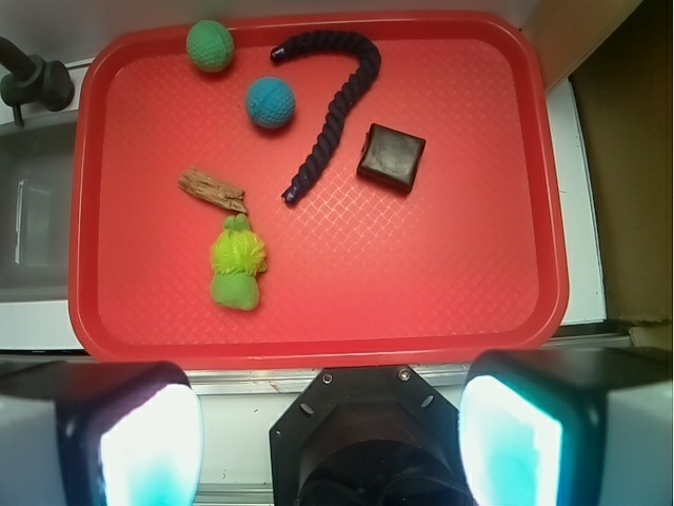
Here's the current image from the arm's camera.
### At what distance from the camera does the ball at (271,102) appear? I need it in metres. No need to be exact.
0.27 metres

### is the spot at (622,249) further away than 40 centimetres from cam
nope

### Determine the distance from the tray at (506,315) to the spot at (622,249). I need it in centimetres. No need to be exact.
11 centimetres

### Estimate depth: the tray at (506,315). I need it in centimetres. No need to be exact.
28 centimetres

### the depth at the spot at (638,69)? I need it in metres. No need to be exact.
0.22 metres

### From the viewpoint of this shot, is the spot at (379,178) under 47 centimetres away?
yep

